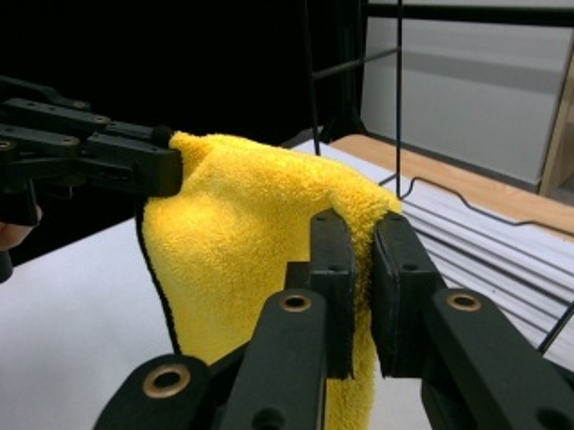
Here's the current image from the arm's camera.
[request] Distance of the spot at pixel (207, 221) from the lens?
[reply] Roughly 6.7 inches.
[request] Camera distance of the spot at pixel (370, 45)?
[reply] The depth is 65.2 inches.
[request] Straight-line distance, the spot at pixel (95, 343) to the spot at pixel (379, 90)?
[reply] Around 62.3 inches, point to point.
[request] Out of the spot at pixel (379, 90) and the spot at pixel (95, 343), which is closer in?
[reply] I'd say the spot at pixel (95, 343).
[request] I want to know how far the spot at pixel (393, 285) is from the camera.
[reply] 2.9 inches, roughly.
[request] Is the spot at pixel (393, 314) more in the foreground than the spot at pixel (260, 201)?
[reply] Yes.
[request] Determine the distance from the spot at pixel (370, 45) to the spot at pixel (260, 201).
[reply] Looks like 67.4 inches.
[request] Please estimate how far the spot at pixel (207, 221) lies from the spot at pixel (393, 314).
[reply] Straight line: 4.4 inches.
